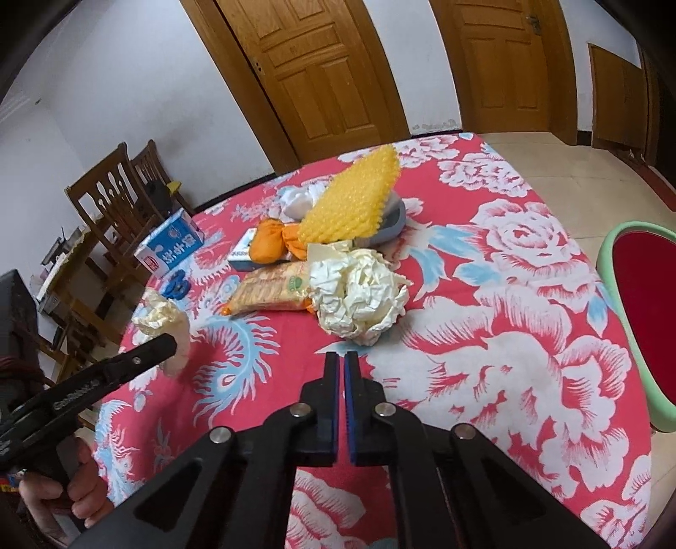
> Does the surface at <162, 183> fall at a range of less than 30in from the camera?
nope
> Who's farther from the camera here, the surface at <236, 465> or the surface at <190, 262>?
surface at <190, 262>
> I want to know how far the surface at <238, 318> is from the camera. (Unit: inches) Just the number.
8.9
> Could you estimate how far the surface at <280, 330> is from the camera? (Unit: inches) Just the number.
7.9
